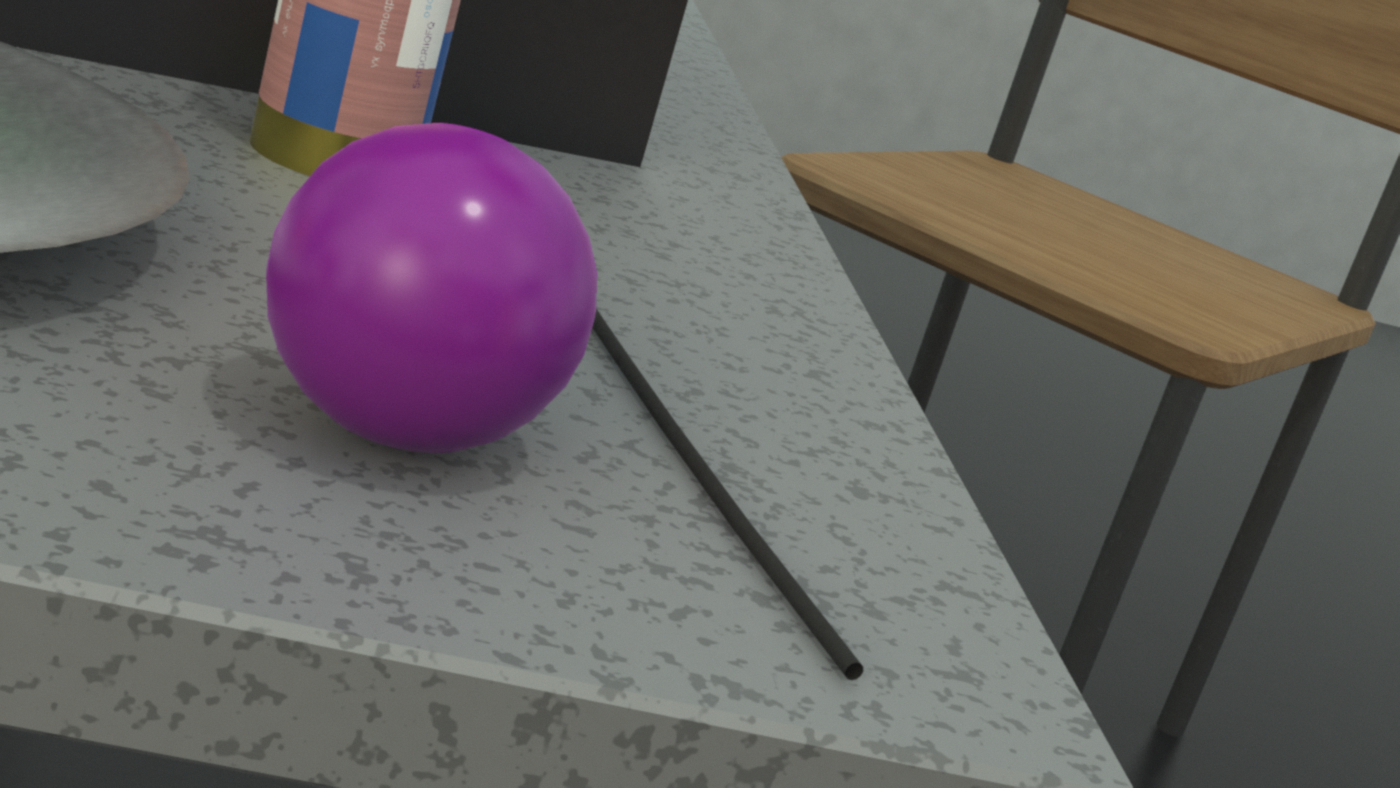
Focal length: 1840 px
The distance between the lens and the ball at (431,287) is 34 centimeters.
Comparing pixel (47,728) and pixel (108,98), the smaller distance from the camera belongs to pixel (47,728).
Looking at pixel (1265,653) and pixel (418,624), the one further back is pixel (1265,653).
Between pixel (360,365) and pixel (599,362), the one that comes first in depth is pixel (360,365).
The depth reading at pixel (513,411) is 36 centimeters.
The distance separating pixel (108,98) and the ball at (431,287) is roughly 19 centimeters.
